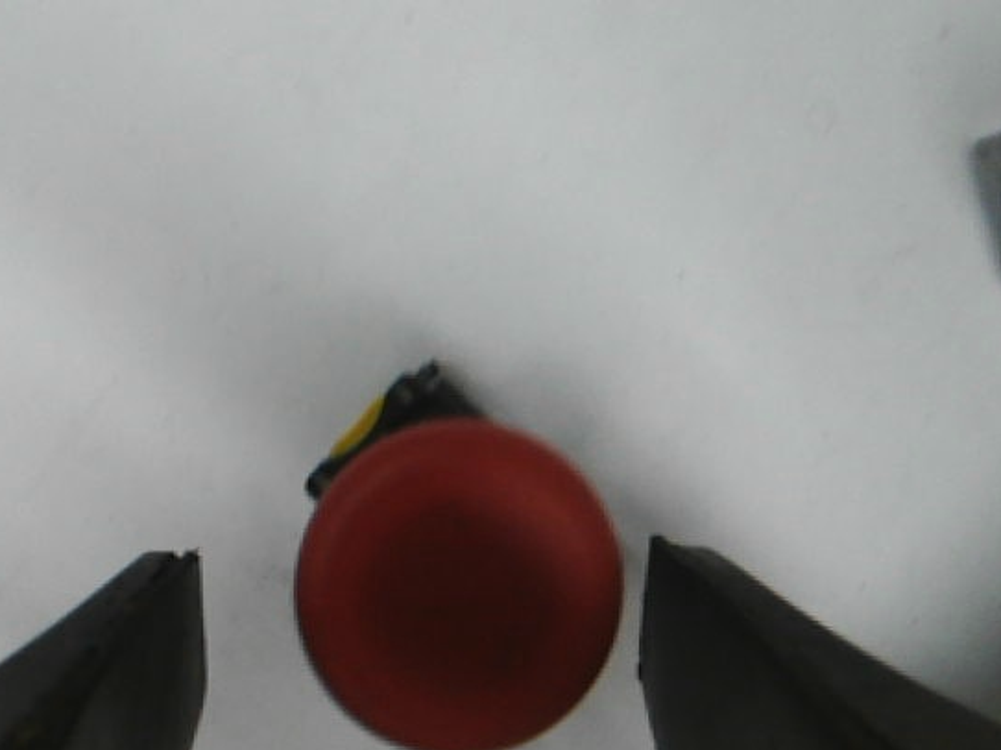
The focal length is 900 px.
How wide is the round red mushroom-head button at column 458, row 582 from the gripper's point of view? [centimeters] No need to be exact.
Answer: That'd be about 4 cm.
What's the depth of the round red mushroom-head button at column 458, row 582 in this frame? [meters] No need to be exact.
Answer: I'd say 0.10 m.
